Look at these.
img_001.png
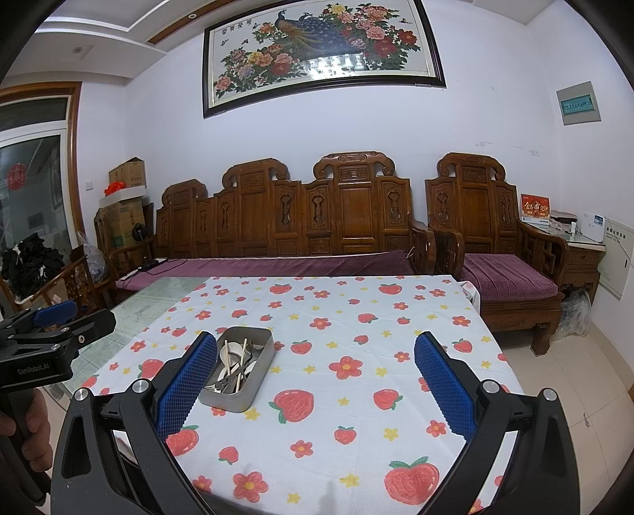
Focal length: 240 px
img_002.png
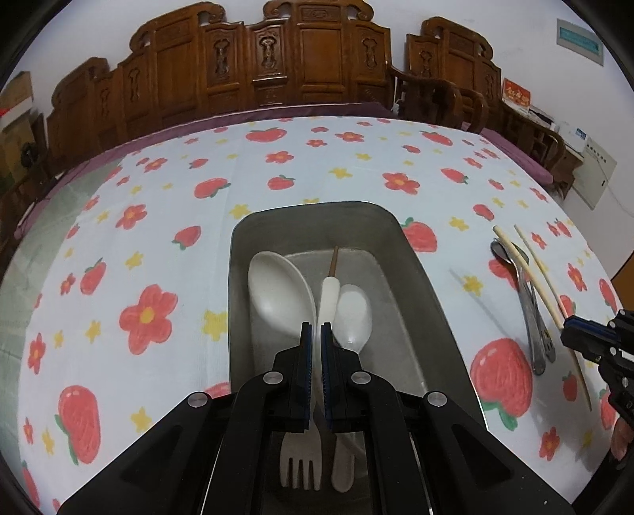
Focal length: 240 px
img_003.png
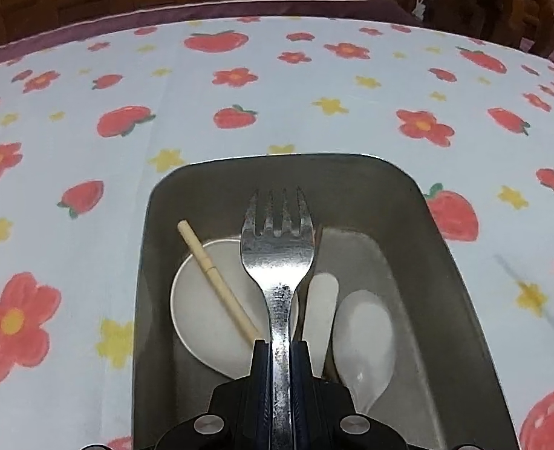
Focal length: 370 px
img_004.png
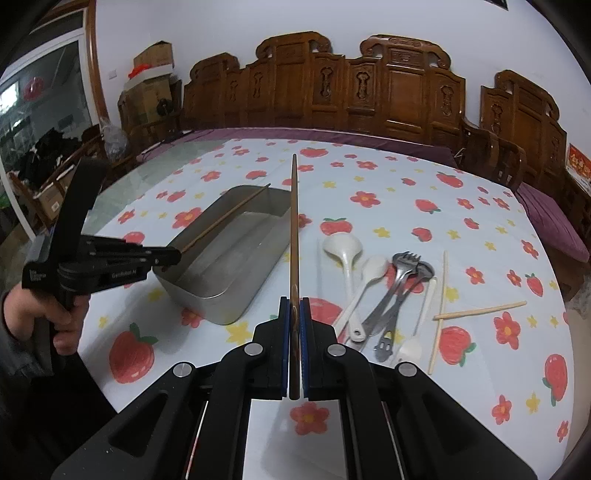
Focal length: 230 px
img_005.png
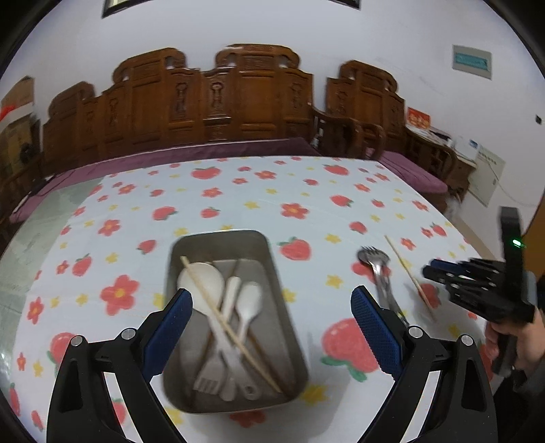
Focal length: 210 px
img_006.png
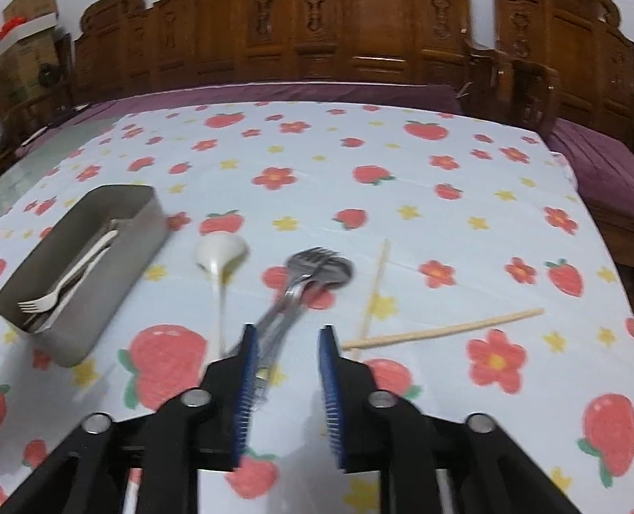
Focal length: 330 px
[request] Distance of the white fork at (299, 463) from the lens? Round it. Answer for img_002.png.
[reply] 11 cm.
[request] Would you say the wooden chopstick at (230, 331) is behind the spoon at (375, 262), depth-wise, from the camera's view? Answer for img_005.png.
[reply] Nope.
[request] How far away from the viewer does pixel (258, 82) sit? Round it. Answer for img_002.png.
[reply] 85 cm.
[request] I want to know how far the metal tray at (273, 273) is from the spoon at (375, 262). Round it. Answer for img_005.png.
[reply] 16 cm.
